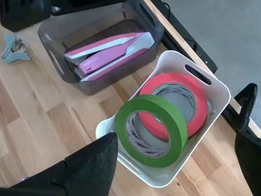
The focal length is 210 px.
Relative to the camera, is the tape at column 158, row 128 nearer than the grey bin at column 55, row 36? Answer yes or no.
yes

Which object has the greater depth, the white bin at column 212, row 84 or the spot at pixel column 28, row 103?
the spot at pixel column 28, row 103

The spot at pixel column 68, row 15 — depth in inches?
roughly 16.8 in

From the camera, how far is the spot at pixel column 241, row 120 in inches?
roughly 13.8 in

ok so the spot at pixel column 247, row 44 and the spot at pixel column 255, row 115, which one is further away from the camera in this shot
the spot at pixel column 247, row 44

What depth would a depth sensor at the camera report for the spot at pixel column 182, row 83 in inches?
roughly 14.4 in

